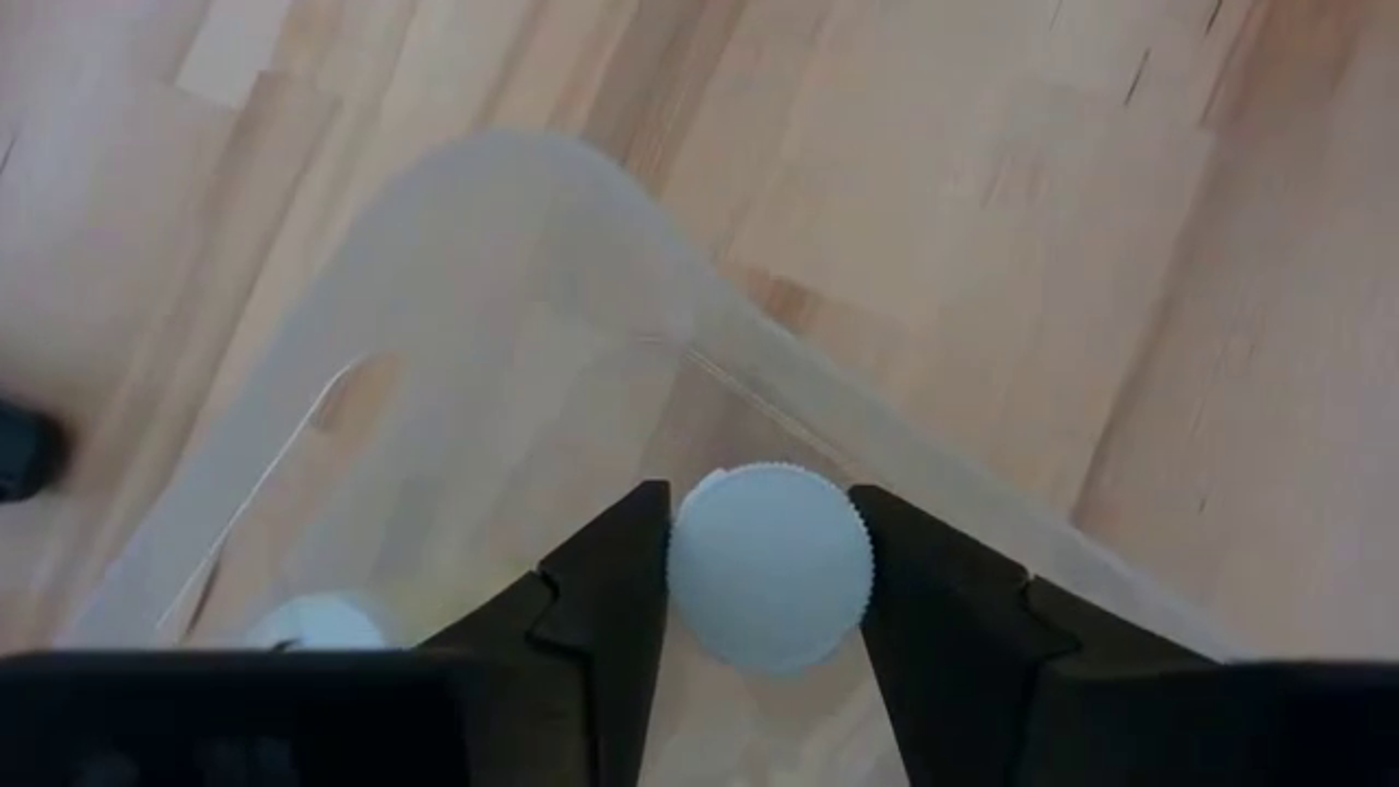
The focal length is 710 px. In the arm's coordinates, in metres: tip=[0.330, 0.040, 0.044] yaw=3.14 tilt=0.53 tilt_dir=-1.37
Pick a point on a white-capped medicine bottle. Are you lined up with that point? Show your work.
White-capped medicine bottle: at (763, 571)
Going straight down, the gripper lands at: (770, 524)
Offset right in the picture ≈ 0.000 m
Offset up in the picture ≈ -0.006 m
Picture right, in the arm's axes = (cos(yaw), sin(yaw)) = (cos(3.14), sin(3.14)) = (-1.000, 0.002)
Picture up, in the arm's axes = (-sin(yaw), cos(yaw)) = (-0.002, -1.000)
Move = offset right * picture right + offset up * picture up = 0.000 * (-1.000, 0.002) + (-0.006) * (-0.002, -1.000) = (0.000, 0.006) m
Goal = tip + move = (0.330, 0.040) + (0.000, 0.006) = (0.330, 0.046) m
Length of the move = sqrt(0.000^2 + 0.006^2) = 0.006 m
Lined up (within 0.02 m)? 0.006 < 0.02, so yes
